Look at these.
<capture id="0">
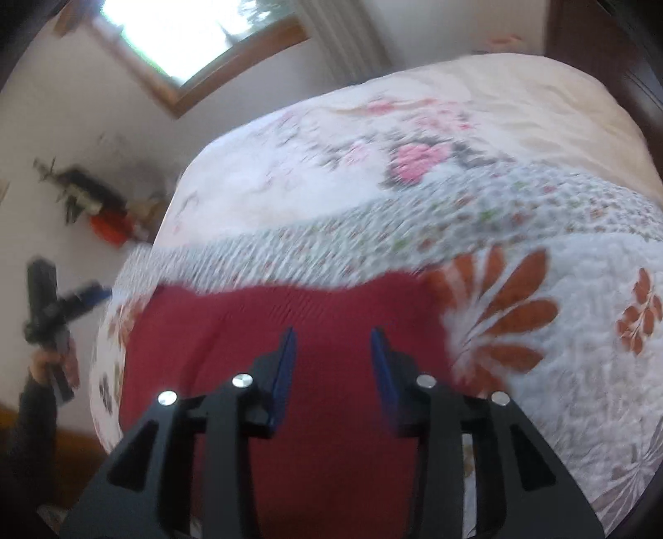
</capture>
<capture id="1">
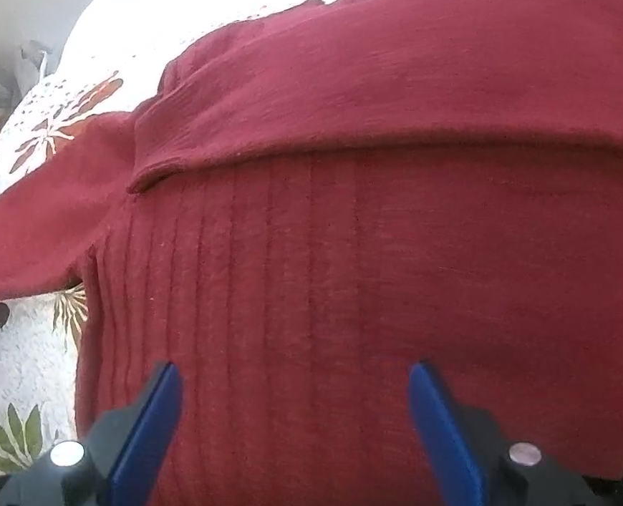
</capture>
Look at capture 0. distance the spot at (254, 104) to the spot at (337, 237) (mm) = 1639
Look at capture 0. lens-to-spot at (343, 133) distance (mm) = 687
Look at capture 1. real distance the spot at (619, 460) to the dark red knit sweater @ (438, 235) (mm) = 134
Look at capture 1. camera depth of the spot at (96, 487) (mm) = 66
